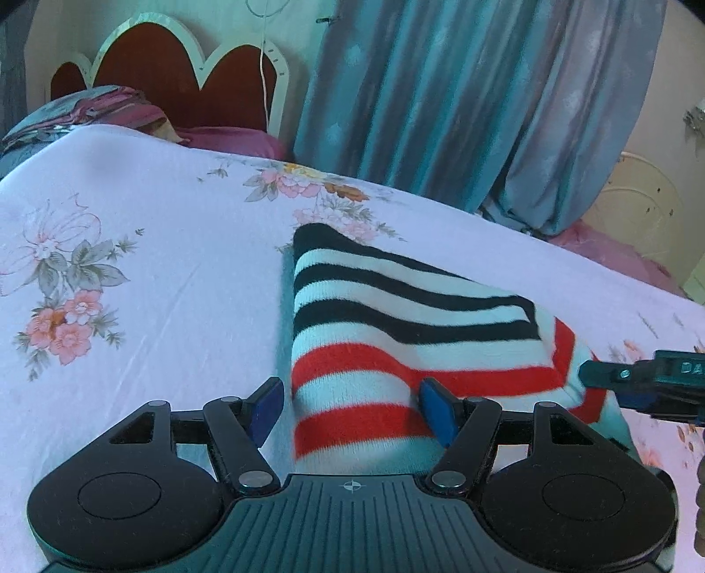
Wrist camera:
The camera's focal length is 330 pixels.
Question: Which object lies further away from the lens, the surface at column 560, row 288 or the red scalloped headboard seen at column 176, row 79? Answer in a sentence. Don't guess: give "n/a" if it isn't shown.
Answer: Of the surface at column 560, row 288 and the red scalloped headboard seen at column 176, row 79, the one farther from the camera is the red scalloped headboard seen at column 176, row 79.

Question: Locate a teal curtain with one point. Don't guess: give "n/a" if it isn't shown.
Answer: column 441, row 97

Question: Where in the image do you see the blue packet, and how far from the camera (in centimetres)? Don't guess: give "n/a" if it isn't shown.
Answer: n/a

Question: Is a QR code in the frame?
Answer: no

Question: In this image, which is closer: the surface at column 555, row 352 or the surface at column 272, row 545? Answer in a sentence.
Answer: From the camera's viewpoint, the closer of the surface at column 555, row 352 and the surface at column 272, row 545 is the surface at column 272, row 545.

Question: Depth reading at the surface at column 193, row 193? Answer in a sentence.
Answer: The z-distance from the camera to the surface at column 193, row 193 is 27.8 centimetres.

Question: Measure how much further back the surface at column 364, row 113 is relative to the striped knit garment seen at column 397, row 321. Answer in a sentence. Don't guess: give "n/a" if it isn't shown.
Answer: In this image, the surface at column 364, row 113 is behind the striped knit garment seen at column 397, row 321 by roughly 99.1 centimetres.

